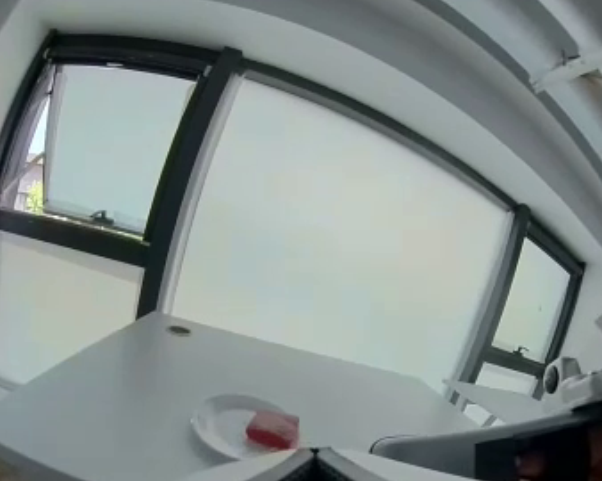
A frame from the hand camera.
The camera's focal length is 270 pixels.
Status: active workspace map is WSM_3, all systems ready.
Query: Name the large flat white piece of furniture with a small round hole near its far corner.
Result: a table or desk
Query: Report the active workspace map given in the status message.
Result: WSM_3
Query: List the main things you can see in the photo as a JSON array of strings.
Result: ["table", "plate", "red object", "windows", "wall", "ceiling"]
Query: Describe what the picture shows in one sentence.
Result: A tilted wide-angle view of a room shows a white table with a red object on a round white plate, in front of dark-framed frosted windows.
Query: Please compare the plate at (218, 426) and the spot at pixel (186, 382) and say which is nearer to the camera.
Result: plate at (218, 426)
